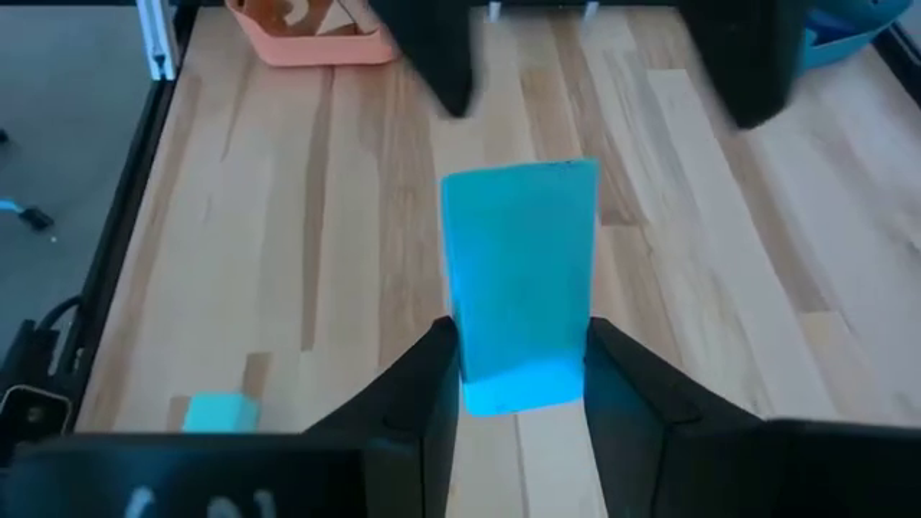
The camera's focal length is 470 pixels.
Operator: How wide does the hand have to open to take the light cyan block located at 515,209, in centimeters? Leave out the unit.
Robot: 2.8
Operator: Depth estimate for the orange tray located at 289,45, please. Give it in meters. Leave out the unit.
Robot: 0.423
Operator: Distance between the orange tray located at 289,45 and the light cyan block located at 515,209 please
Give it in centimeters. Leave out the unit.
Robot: 42.1
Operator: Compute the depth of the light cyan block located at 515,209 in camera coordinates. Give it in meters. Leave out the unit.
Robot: 0.088
